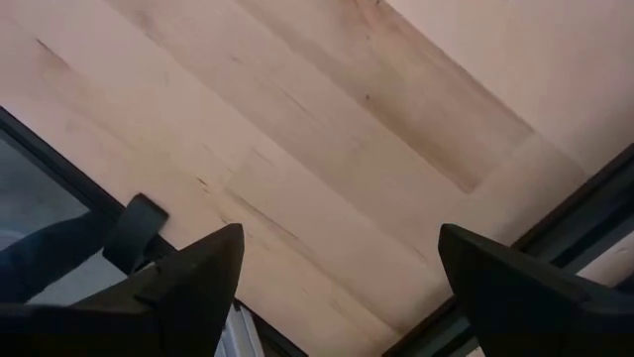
1. Measured from the camera, is the surface at x=290, y=198 farther than the surface at x=31, y=189?
No.
2. Can you tell me whether the surface at x=383, y=300 or the surface at x=201, y=267 is closer to the camera?
The surface at x=201, y=267.
3. Give me the range from the camera to the surface at x=55, y=215.
229 mm.
4. From where this photo was taken, how far away is the surface at x=259, y=338?
214 mm.
5. Calculate the distance from the surface at x=383, y=300 to the surface at x=31, y=189.
255 mm.
6. How far is the surface at x=397, y=342 from me, looking through this camera?
204 mm.
